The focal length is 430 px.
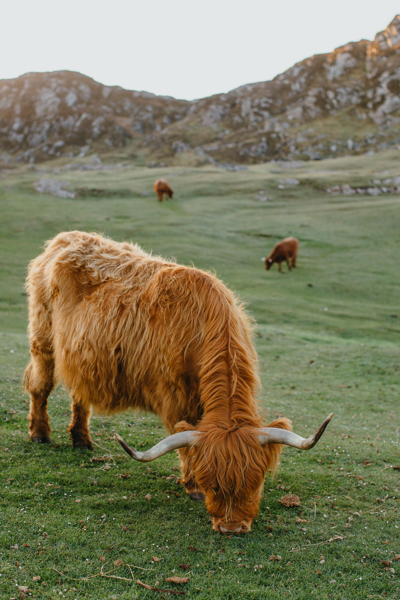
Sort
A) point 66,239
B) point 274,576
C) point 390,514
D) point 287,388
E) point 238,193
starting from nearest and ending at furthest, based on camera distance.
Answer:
1. point 274,576
2. point 390,514
3. point 66,239
4. point 287,388
5. point 238,193

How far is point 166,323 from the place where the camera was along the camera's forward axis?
16.2ft

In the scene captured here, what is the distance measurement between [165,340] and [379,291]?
18.8 m

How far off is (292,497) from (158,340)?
8.34 feet

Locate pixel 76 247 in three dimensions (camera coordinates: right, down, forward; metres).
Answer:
(-1.76, -0.76, 6.13)

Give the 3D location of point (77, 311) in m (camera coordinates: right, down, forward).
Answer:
(-1.60, 0.15, 5.63)

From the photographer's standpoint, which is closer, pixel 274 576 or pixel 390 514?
pixel 274 576

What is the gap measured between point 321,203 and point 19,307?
30996 millimetres

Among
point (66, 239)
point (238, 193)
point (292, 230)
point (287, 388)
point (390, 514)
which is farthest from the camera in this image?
point (238, 193)

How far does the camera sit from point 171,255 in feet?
77.5

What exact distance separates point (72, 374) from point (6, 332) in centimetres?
942

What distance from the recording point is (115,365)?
5.31 meters

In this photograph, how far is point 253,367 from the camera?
4777mm

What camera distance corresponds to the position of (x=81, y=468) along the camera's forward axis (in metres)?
5.71

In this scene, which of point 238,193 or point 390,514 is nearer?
point 390,514

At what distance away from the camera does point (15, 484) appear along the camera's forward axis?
16.6ft

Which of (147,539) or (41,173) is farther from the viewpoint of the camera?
(41,173)

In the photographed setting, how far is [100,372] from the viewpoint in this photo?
213 inches

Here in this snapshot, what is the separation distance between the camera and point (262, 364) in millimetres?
12478

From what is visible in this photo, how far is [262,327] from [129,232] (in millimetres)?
14568

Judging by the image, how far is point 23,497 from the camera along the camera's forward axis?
4.88 meters

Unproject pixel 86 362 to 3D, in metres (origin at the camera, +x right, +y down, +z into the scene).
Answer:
(-1.43, 0.78, 5.47)

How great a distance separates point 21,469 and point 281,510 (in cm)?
318
